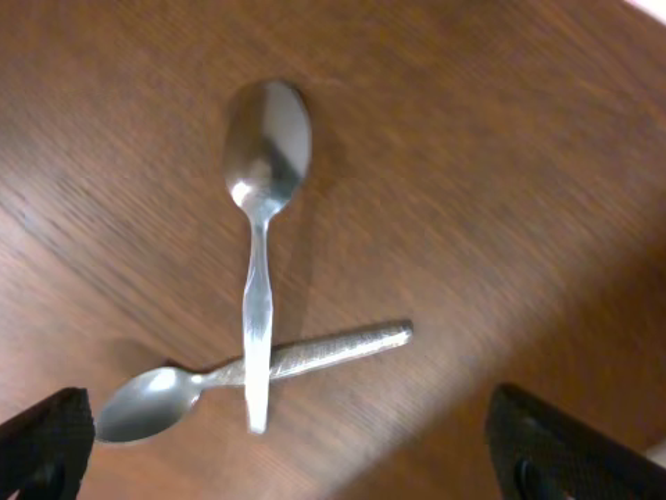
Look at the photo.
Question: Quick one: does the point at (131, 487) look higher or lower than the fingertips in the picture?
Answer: lower

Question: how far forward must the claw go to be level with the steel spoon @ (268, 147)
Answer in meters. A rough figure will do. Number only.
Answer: 0.08

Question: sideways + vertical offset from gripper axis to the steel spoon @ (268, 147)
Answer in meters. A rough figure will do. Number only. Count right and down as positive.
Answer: [-0.01, -0.04]

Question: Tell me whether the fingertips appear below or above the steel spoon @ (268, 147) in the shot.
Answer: below

